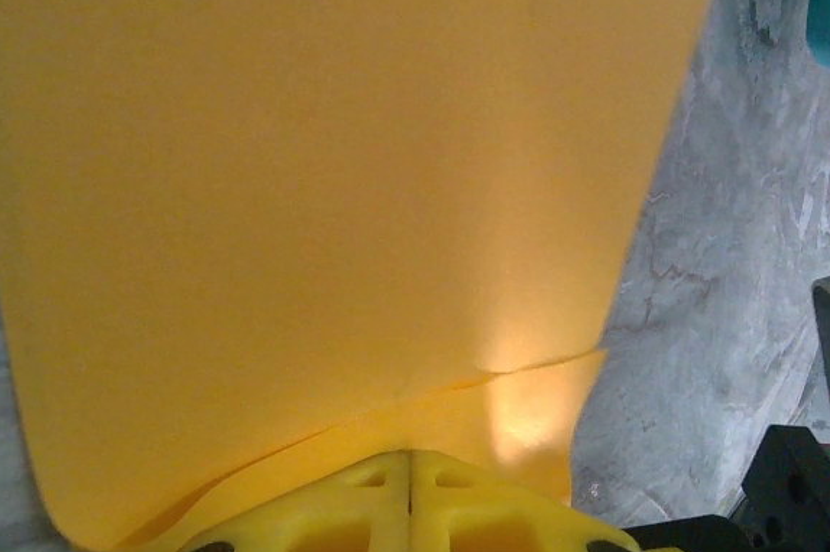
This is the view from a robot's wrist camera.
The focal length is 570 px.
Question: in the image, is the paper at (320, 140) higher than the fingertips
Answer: yes

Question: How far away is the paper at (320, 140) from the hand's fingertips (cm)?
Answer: ~5.8 cm

